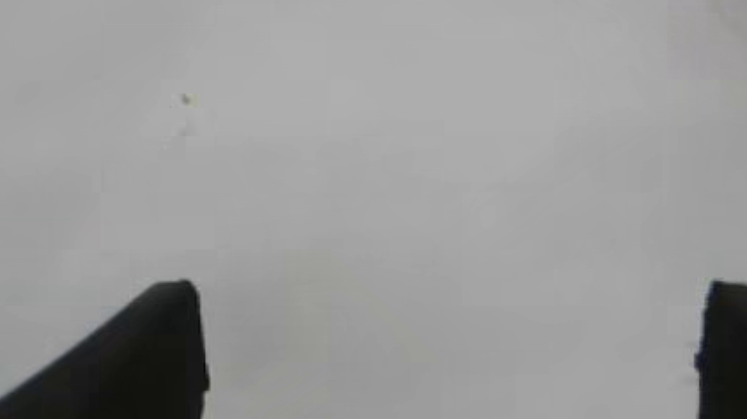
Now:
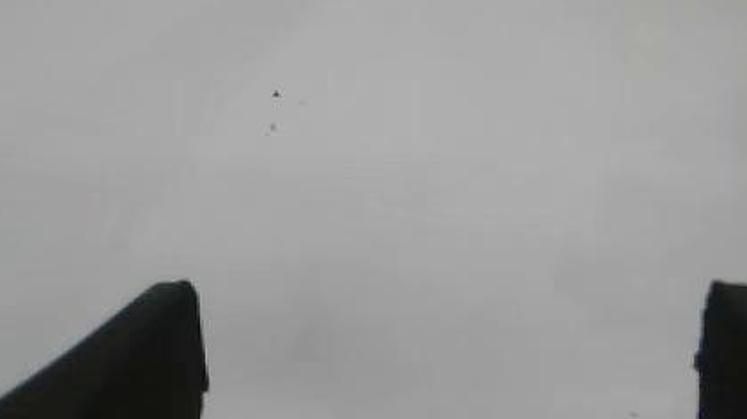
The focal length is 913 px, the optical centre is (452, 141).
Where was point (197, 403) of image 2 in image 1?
on the gripper
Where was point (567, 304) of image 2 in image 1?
[505, 276]
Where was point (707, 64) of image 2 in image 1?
[617, 10]
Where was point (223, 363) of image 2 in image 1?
hidden
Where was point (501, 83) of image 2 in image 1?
[413, 58]
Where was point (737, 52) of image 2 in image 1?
out of view
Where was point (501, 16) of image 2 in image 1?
out of view
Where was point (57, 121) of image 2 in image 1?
out of view
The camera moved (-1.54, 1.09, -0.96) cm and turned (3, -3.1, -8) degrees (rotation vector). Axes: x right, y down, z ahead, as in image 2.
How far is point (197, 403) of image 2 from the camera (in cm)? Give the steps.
In image 1: it moves with the camera, so can't triangulate
Depth ~ 12.1 cm
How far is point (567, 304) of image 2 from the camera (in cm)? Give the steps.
In image 1: (505, 276)
Lens distortion: small
Corrected for the turn = (505, 276) rotated by (-3, 3.1, 8) degrees = (532, 335)
Parallax in x = 532 - 567 = -35 px
Pixels from centre = 532 - 452 = 80 px
Depth = (focal length * move right - pixels from centre * move ahead) / parallax = (913 * (-1.54) - 80 * (-0.96)) / (-35) = (-1406.02 - (-76.8)) / (-35) = -1329.22 / (-35) = 38.0 cm
